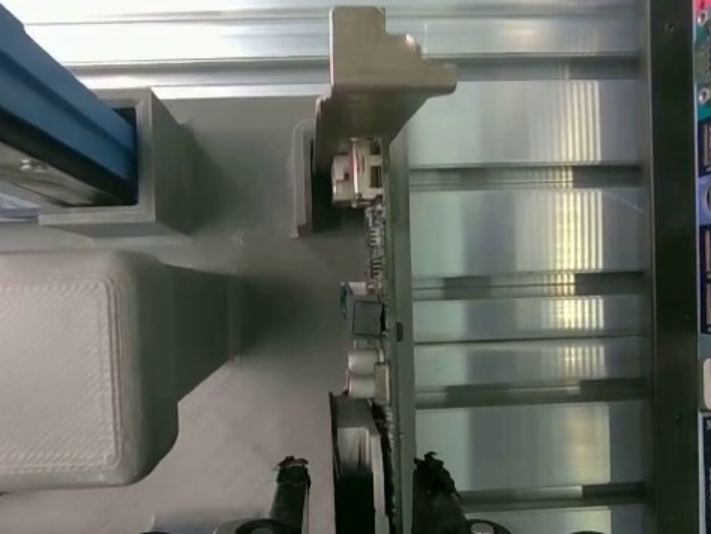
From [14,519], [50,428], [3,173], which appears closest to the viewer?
[50,428]

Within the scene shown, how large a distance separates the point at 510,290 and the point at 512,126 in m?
0.06

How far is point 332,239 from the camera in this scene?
20.9 centimetres

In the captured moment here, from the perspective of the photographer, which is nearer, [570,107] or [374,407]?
[374,407]

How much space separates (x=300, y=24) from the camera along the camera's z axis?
21.7cm

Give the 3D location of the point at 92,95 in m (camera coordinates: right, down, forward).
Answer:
(-0.062, -0.040, 0.139)

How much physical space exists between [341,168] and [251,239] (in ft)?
0.24

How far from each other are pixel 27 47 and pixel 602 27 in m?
0.19

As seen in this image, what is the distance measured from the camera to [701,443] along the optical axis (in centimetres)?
20.3

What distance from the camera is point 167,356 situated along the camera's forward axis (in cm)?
7.7

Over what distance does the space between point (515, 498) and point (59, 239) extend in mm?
188

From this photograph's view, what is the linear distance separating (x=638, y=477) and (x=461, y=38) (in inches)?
6.88

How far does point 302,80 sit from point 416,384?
0.12 m

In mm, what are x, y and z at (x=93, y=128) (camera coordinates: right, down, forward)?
(-62, -33, 141)

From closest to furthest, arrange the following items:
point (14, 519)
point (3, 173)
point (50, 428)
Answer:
point (50, 428), point (3, 173), point (14, 519)

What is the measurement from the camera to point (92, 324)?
66mm

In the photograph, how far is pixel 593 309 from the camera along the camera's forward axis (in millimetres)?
220

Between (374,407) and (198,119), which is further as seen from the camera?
(198,119)

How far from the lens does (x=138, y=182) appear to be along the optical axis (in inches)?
6.60

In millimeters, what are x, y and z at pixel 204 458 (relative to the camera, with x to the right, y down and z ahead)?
(-54, 68, 204)

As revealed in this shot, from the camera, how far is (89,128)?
0.14 metres

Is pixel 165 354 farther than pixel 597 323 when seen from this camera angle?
No

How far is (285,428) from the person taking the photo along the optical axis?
20.6 cm
